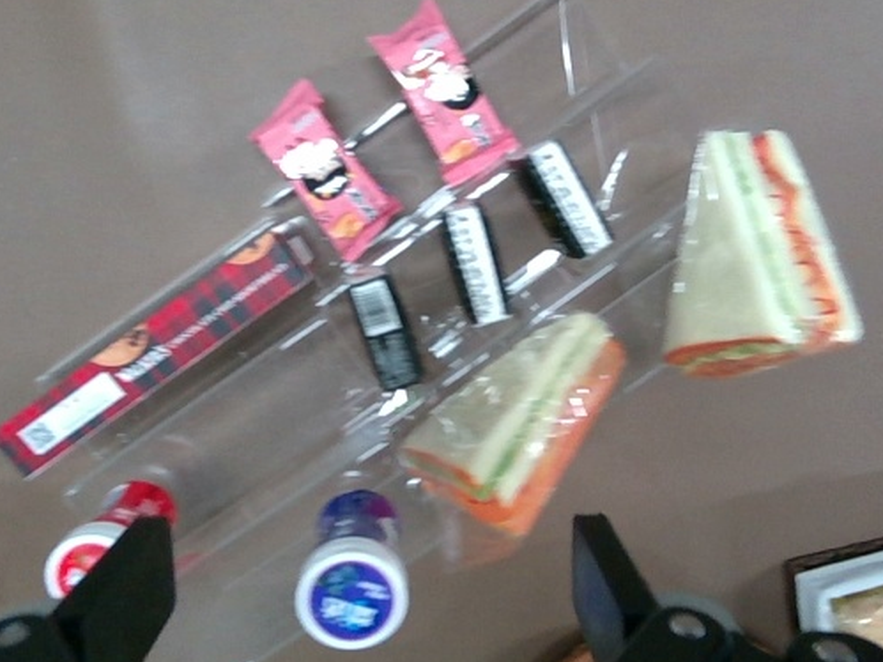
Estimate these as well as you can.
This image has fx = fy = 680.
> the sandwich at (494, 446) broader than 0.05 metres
yep
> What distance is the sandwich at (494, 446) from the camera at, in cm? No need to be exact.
33
